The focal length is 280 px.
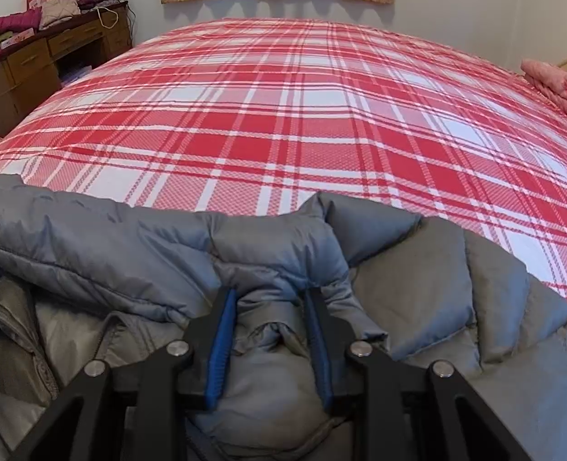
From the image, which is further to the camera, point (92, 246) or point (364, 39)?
point (364, 39)

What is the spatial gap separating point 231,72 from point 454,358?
37.7 cm

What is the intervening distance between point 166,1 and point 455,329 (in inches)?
78.63

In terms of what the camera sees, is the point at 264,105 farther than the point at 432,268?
Yes

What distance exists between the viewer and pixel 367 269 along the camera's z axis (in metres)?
0.121

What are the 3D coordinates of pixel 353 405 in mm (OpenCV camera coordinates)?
(20, 48, 65)

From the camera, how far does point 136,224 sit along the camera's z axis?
0.385 feet

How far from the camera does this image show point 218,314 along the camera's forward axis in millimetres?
93

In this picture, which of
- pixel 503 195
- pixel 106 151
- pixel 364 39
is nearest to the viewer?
pixel 503 195

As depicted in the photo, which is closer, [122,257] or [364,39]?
[122,257]

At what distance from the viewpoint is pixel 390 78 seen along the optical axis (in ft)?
1.087

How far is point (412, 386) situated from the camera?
0.213 ft

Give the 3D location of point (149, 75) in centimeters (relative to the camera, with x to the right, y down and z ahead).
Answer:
(-20.2, -23.8, 34.5)

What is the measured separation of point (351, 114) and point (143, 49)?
59.5 centimetres

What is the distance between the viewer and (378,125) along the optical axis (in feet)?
0.749

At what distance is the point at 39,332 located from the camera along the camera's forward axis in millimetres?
91

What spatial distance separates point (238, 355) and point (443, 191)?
16.9cm

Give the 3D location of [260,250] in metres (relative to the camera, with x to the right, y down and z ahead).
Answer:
(-0.009, 0.008, 0.114)

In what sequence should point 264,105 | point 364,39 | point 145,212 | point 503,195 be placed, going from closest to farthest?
point 145,212, point 503,195, point 264,105, point 364,39

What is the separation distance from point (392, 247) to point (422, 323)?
4.2 cm

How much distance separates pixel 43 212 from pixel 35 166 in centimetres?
16.6

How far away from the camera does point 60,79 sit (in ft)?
3.341

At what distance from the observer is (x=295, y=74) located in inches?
12.48
